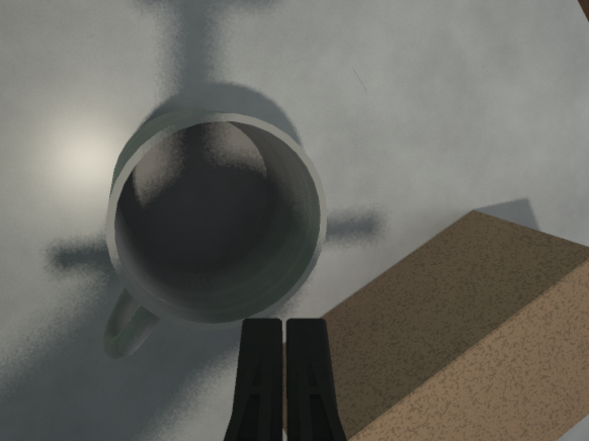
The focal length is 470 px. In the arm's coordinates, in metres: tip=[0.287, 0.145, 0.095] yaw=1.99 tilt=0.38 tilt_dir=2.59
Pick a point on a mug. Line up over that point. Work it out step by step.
Mug: pixel (208, 224)
Where the gripper would land: (207, 219)
Gap right in the image ≈ 0.001 m
Gap up in the image ≈ -0.002 m
Image right, in the arm's axes = (cos(yaw), sin(yaw)) = (cos(1.99), sin(1.99)) = (-0.407, 0.913)
Image up, in the arm's axes = (-sin(yaw), cos(yaw)) = (-0.913, -0.407)
Move = gap right × image right + gap up × image up = 0.001 × (-0.407, 0.913) + (-0.002) × (-0.913, -0.407) = (0.001, 0.002) m
New position = tip + move = (0.287, 0.145) + (0.001, 0.002) = (0.288, 0.147) m
Distance to move = √(0.001² + 0.002²) = 0.002 m
Already lined up (within 0.02 m)? 0.002 < 0.02, so yes
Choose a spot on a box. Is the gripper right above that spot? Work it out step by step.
Box: pixel (475, 351)
Where the gripper would land: (207, 219)
Gap right in the image ≈ 0.109 m
Gap up in the image ≈ -0.051 m
Image right, in the arm's axes = (cos(yaw), sin(yaw)) = (cos(1.99), sin(1.99)) = (-0.407, 0.913)
Image up, in the arm's axes = (-sin(yaw), cos(yaw)) = (-0.913, -0.407)
Move = gap right × image right + gap up × image up = 0.109 × (-0.407, 0.913) + (-0.051) × (-0.913, -0.407) = (0.002, 0.120) m
New position = tip + move = (0.287, 0.145) + (0.002, 0.120) = (0.289, 0.265) m
Distance to move = √(0.002² + 0.120²) = 0.120 m
Lined up (within 0.02 m)? 0.120 ≥ 0.02, so no
